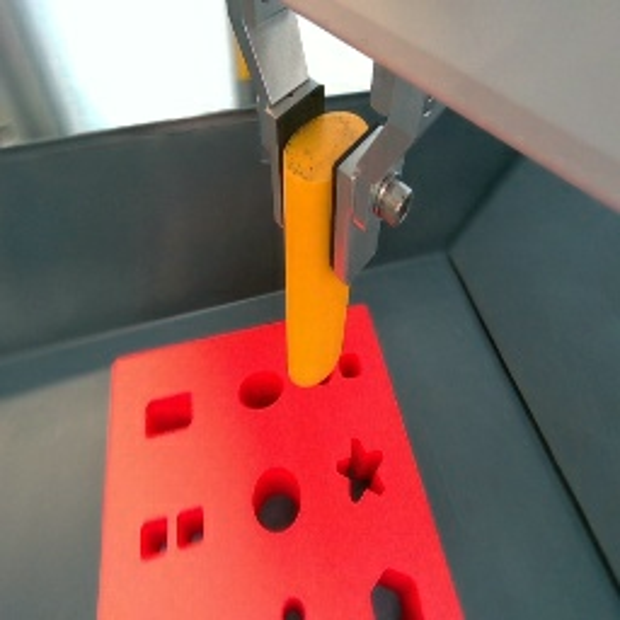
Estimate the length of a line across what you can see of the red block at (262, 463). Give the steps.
Real span ≈ 23.1 cm
Edge pixels: (107, 463), (415, 463)
Apparent span = 415 - 107 = 308 px
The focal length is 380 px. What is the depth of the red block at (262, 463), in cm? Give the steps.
Distance = focal length × real span / apparent span = 380 × 23.1 / 308 = 28.5 cm
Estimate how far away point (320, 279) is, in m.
0.148
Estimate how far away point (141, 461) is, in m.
0.281
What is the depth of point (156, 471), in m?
0.278
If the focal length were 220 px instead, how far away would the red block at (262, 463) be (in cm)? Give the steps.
Distance = focal length × real span / apparent span = 220 × 23.1 / 308 = 16.5 cm
